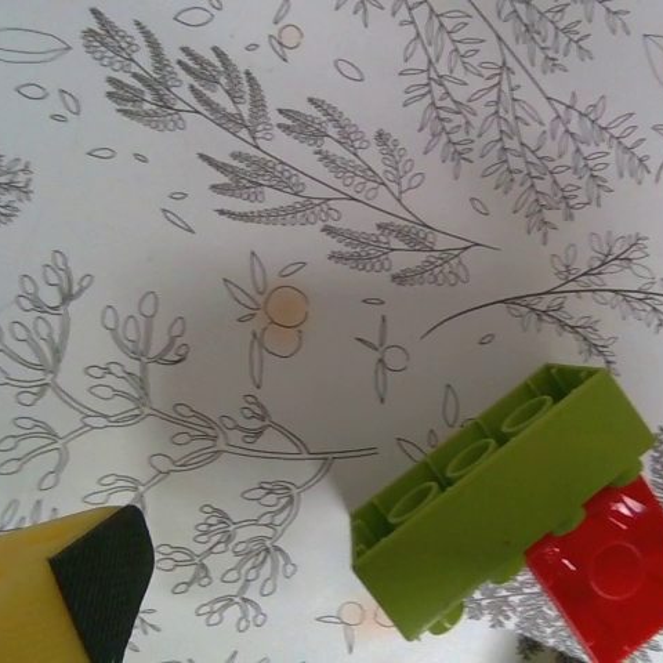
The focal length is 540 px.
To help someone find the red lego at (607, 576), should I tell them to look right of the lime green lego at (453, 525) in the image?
yes
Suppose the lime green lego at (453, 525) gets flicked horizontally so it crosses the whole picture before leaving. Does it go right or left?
left
